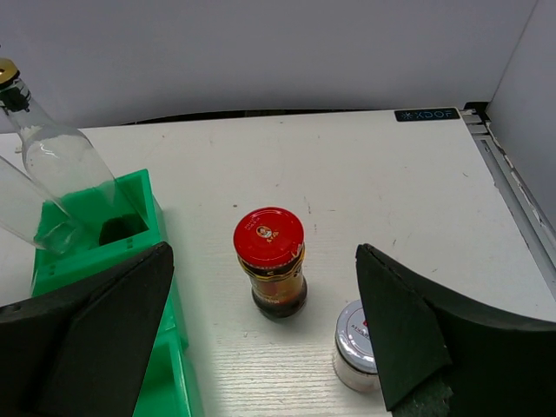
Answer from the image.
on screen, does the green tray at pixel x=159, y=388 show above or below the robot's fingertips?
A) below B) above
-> A
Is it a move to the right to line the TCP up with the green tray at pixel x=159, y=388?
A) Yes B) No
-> B
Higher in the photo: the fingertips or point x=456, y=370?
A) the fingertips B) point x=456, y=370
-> A
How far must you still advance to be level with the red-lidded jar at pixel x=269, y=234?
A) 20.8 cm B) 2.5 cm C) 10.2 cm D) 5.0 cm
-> C
